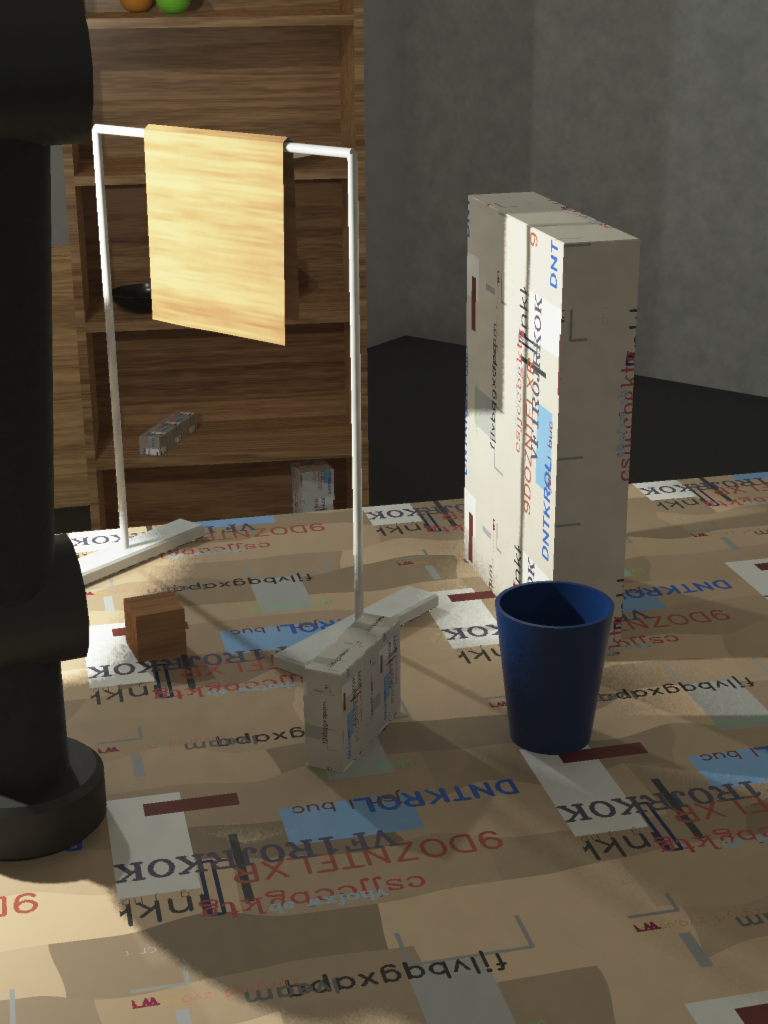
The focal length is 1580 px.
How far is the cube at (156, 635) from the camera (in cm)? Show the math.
Actual span ≈ 4.9 cm
Edges: (150, 594), (160, 658)
Span in the image = √((160 − 150)² + (658 − 594)²) = 65 px
Distance from the camera = focal length × actual span / span in the image = 1580 × 4.9 / 65 = 119.1 cm
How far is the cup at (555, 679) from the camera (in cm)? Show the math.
Actual span ≈ 11.3 cm
Edges: (555, 581), (555, 754)
Span in the image = 754 − 581 = 173 px
Distance from the camera = focal length × actual span / span in the image = 1580 × 11.3 / 173 = 103.2 cm
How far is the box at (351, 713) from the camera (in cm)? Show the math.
Actual span ≈ 9.0 cm
Edges: (351, 625), (352, 762)
Span in the image = √((352 − 351)² + (762 − 625)²) = 137 px
Distance from the camera = focal length × actual span / span in the image = 1580 × 9.0 / 137 = 103.8 cm
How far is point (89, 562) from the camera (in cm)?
129.9
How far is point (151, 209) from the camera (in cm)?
118.8
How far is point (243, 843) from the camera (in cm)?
91.9
